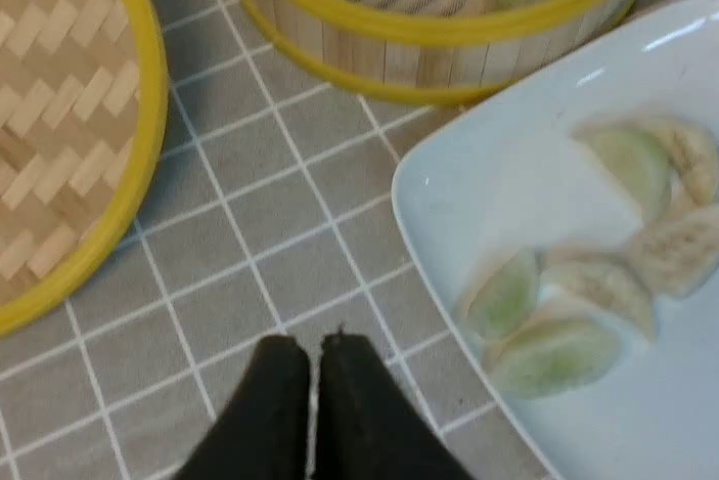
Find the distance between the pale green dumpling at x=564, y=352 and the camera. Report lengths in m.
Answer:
About 0.425 metres.
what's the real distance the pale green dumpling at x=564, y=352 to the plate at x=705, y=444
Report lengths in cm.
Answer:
They're about 7.6 centimetres apart.
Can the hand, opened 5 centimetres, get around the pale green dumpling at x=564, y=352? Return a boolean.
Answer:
True
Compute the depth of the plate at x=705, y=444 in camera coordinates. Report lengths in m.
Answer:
0.423 metres, roughly.
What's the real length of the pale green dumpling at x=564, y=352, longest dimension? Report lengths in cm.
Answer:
It comes to about 6.3 centimetres.
